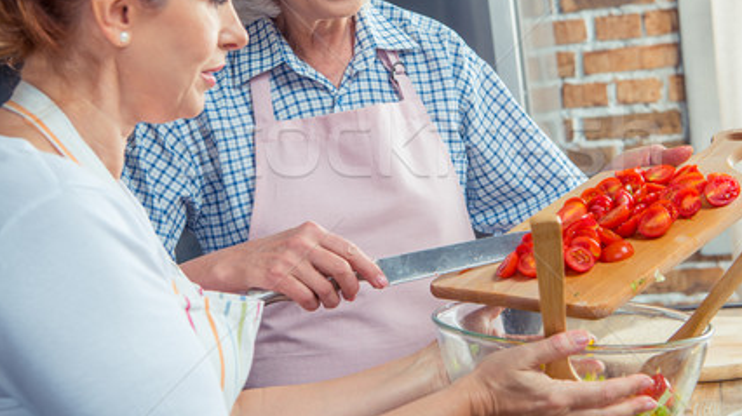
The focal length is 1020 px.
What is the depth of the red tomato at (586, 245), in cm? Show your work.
Endpoints: (570, 240), (601, 253)
True size ≈ 2.9 cm
Size in the image = sqrt((601 - 570)^2 + (253 - 240)^2) = 34 px
Depth = focal length * true size / size in the image = 1020 * 2.9 / 34 = 87.0 cm
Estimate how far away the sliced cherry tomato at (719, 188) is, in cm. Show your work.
Endpoints: (702, 190), (740, 190)
True size ≈ 3.7 cm
Size in the image = 740 - 702 = 38 px
Depth = focal length * true size / size in the image = 1020 * 3.7 / 38 = 99.3 cm
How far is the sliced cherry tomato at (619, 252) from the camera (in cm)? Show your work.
Endpoints: (600, 259), (631, 244)
True size ≈ 2.9 cm
Size in the image = sqrt((631 - 600)^2 + (259 - 244)^2) = 34 px
Depth = focal length * true size / size in the image = 1020 * 2.9 / 34 = 87.0 cm
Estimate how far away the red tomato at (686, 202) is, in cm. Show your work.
Endpoints: (686, 187), (686, 218)
True size ≈ 2.9 cm
Size in the image = 218 - 187 = 31 px
Depth = focal length * true size / size in the image = 1020 * 2.9 / 31 = 95.4 cm
